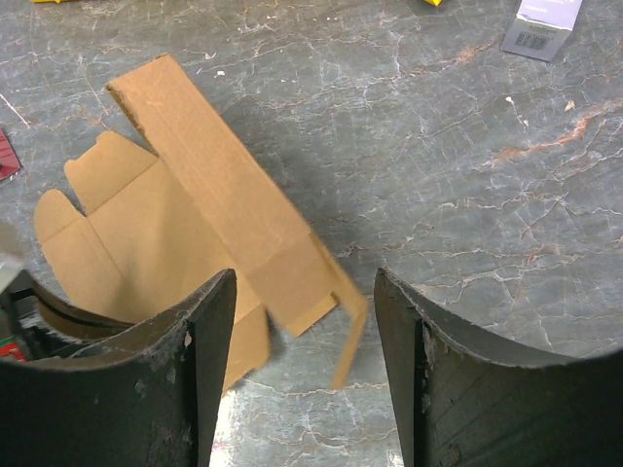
Operator: After a quarter turn to the right, which edge would the box located at x=541, y=26 be closer to, the bottom or top?
Robot: Bottom.
Operator: If this image were projected onto a see-through screen, is the box located at x=541, y=26 on the right or left for viewers behind the screen?
Robot: Left.
